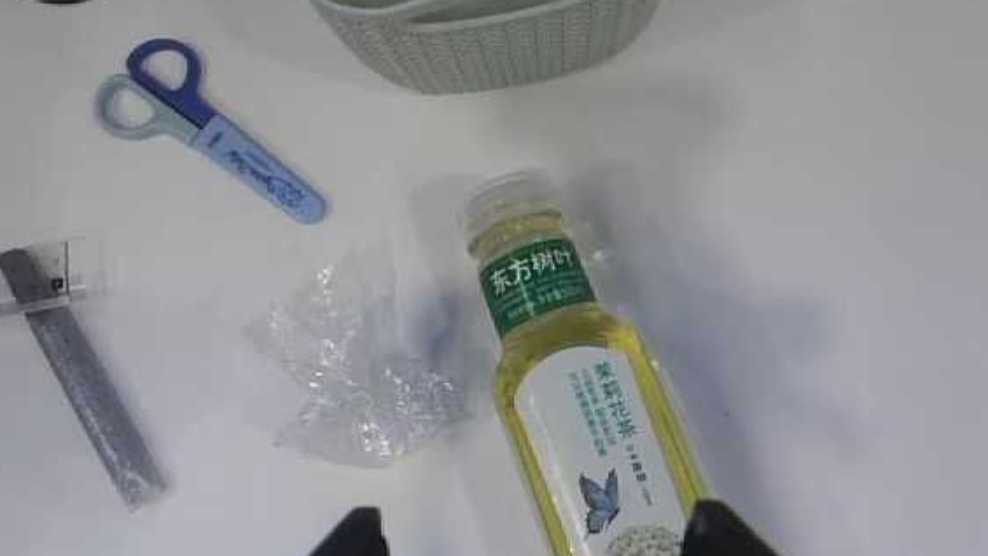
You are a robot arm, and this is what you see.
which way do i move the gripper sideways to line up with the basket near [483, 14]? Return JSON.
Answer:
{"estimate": "left"}
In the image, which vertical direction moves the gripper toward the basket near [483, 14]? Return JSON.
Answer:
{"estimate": "up"}
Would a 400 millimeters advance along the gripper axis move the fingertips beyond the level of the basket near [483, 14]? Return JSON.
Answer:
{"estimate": true}
